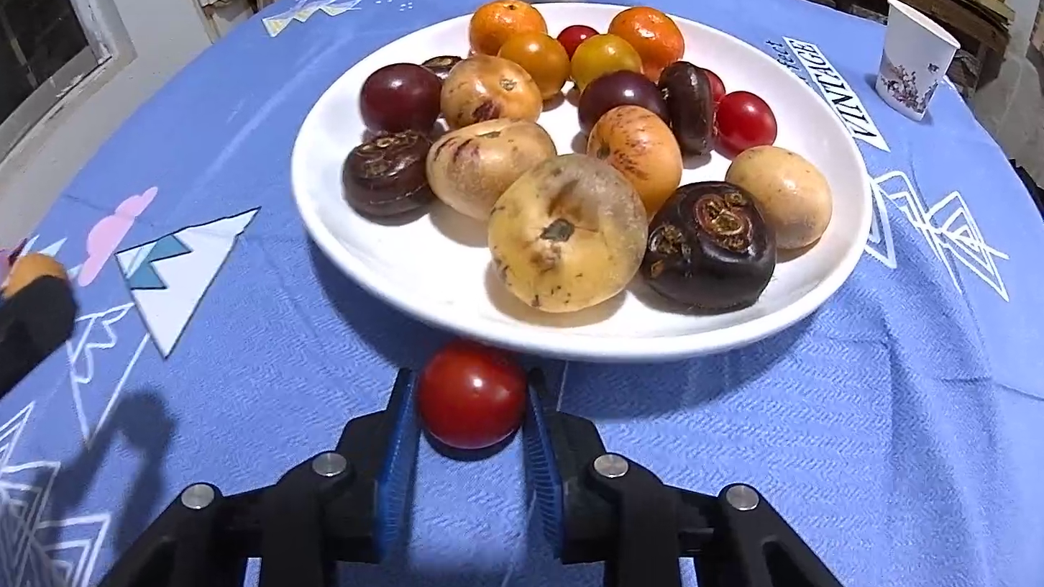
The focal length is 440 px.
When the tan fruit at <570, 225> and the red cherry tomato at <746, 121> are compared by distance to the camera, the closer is the tan fruit.
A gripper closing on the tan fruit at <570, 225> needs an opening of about 45 mm.
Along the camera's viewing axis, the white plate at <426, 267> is 156 mm out.
